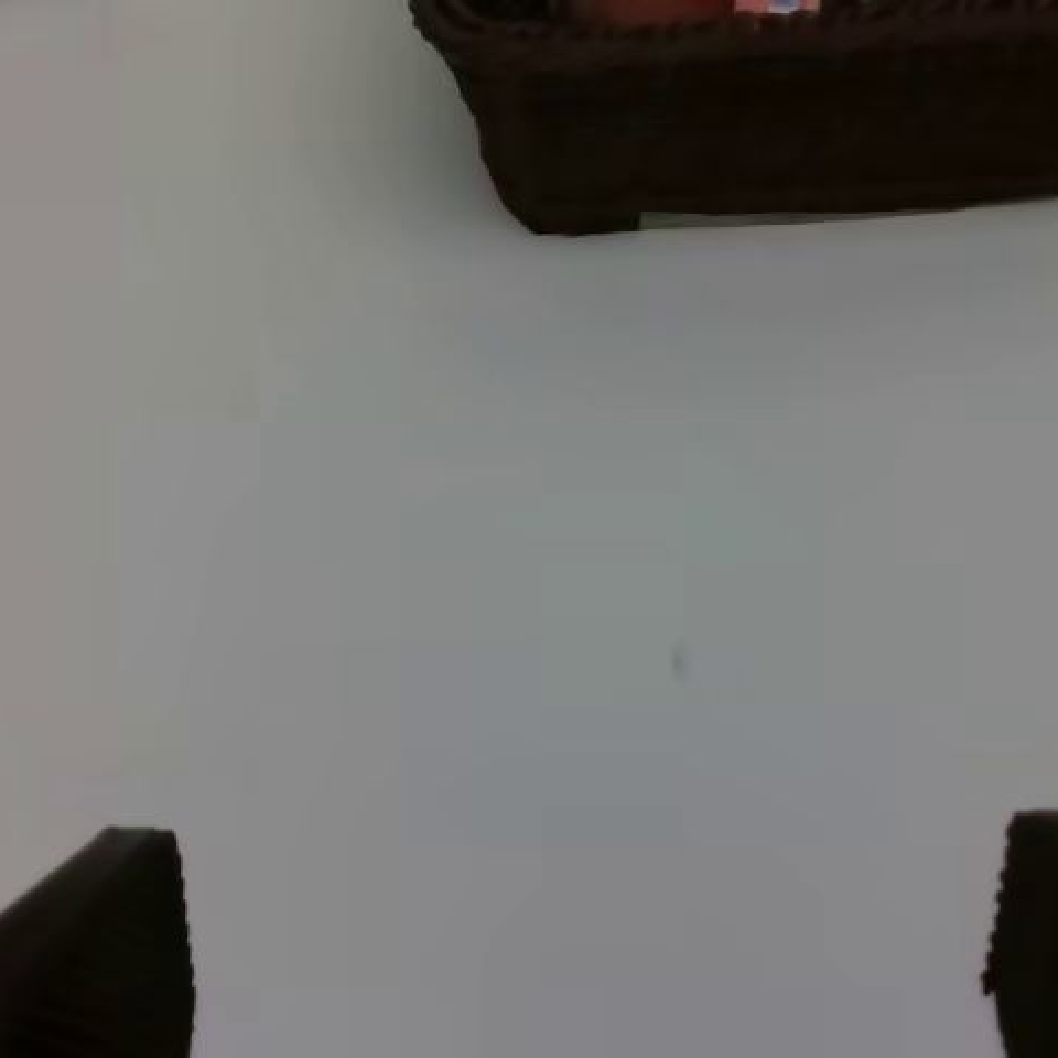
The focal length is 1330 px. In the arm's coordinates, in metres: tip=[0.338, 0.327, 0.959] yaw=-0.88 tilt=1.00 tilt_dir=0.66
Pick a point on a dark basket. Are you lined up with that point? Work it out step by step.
Dark basket: pixel (785, 122)
Spot straight below the gripper: below the picture
Error right in the picture: about 0.093 m
Error up in the picture: about 0.349 m
Picture right, in the arm's axes = (cos(yaw), sin(yaw)) = (cos(-0.88), sin(-0.88)) = (0.637, -0.771)
Picture up, in the arm's axes = (-sin(yaw), cos(yaw)) = (0.771, 0.637)
Move = error right * picture right + error up * picture up = 0.093 * (0.637, -0.771) + 0.349 * (0.771, 0.637) = (0.328, 0.151) m
Goal = tip + move = (0.338, 0.327) + (0.328, 0.151) = (0.666, 0.478) m
Length of the move = sqrt(0.328^2 + 0.151^2) = 0.361 m
Lined up (within 0.02 m)? 0.361 >= 0.02, so no
